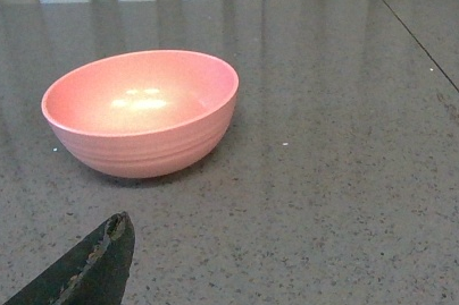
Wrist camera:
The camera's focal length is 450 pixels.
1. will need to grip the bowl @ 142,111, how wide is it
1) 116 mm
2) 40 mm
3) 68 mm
1
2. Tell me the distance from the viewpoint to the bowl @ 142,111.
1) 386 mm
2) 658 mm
1
